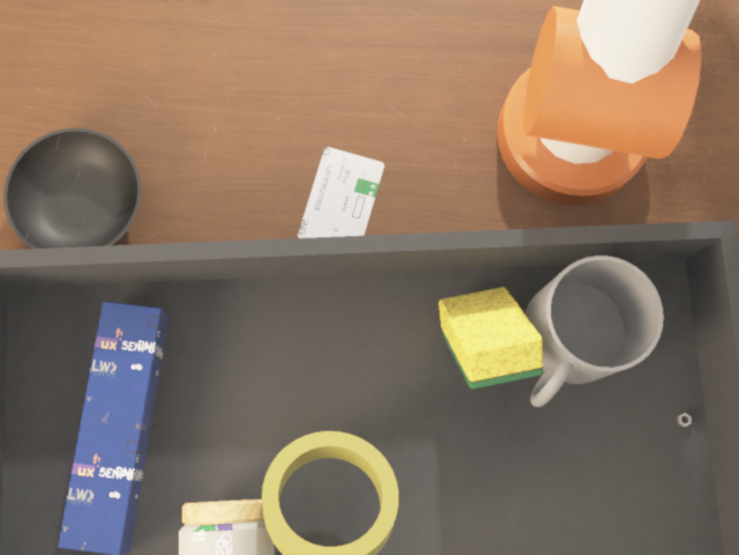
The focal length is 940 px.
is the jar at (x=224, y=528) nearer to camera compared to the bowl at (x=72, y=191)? Yes
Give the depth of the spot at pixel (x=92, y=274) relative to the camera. 74 cm
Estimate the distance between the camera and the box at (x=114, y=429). 71 cm
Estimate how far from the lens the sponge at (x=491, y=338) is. 70 cm
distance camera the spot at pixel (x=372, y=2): 85 cm
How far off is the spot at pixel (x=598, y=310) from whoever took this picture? 79 cm
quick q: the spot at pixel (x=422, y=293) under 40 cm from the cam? No
